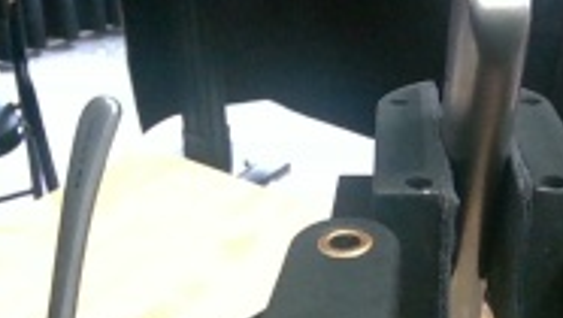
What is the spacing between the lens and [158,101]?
64.08 inches

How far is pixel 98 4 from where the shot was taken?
8.371 ft

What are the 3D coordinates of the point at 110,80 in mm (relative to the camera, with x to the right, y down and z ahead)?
(-547, -263, 2279)

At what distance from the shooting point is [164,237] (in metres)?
0.562

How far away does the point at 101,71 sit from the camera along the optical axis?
234.5cm

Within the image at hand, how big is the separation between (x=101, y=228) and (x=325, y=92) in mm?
1075

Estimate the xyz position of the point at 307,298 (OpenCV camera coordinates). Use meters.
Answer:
(0.003, 0.014, 0.066)

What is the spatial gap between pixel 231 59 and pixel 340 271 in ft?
5.284

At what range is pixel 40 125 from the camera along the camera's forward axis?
1.158m

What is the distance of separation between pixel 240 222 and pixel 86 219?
0.293 m

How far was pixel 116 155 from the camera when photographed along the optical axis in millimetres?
677

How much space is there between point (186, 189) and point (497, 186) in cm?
54.7

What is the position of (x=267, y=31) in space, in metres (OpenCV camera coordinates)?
(-0.028, -0.316, 1.644)

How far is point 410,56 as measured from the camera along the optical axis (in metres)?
1.381

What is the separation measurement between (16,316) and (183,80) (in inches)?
45.30

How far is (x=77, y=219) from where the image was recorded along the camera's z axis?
0.286 meters

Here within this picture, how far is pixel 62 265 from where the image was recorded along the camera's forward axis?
285 millimetres
